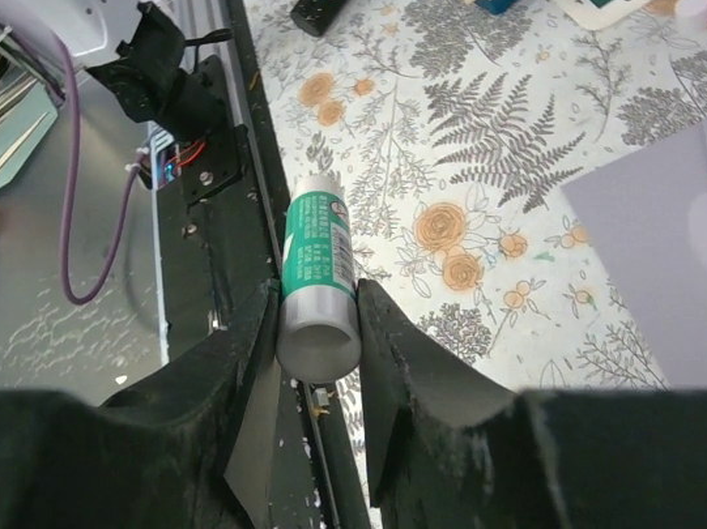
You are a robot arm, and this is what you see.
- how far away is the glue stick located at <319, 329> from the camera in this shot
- 12.4 centimeters
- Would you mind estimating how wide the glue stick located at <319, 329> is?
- 1.8 centimeters
